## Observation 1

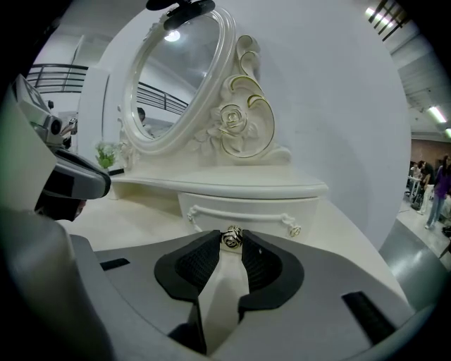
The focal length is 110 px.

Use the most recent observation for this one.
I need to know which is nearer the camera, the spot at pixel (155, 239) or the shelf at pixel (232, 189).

shelf at pixel (232, 189)

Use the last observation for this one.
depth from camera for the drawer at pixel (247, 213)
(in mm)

109

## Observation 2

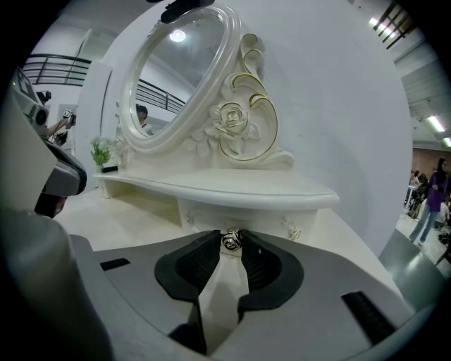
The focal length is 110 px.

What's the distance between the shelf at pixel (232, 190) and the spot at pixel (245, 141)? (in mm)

132

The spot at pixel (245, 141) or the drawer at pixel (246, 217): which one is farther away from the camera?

spot at pixel (245, 141)

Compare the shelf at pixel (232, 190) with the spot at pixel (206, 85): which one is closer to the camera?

shelf at pixel (232, 190)

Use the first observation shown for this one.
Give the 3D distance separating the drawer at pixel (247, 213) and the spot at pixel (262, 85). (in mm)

248

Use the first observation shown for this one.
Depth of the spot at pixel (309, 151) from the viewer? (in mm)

185

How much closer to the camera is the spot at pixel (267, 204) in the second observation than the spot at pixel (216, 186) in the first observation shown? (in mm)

37

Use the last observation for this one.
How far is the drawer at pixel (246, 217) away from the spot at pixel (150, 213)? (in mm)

221

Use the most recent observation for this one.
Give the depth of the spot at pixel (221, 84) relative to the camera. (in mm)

169

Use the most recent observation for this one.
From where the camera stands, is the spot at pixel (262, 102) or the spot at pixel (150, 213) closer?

spot at pixel (262, 102)

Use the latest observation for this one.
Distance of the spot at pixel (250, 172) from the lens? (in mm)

169

